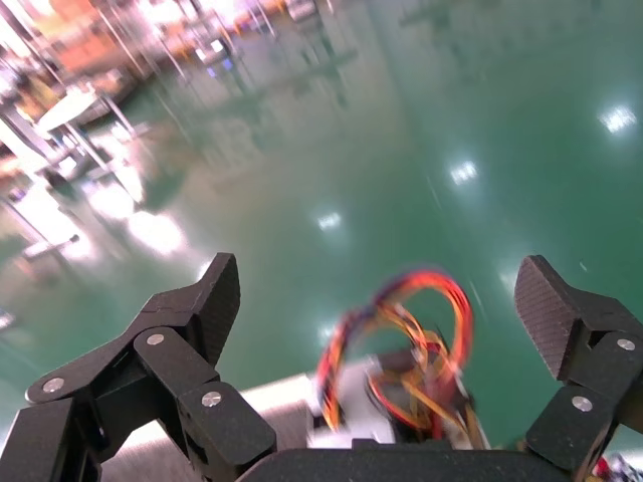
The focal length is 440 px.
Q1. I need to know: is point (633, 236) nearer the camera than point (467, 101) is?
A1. Yes

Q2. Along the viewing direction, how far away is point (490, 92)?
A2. I'd say 8.2 feet.

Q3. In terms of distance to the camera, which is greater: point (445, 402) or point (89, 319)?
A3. That would be point (89, 319).

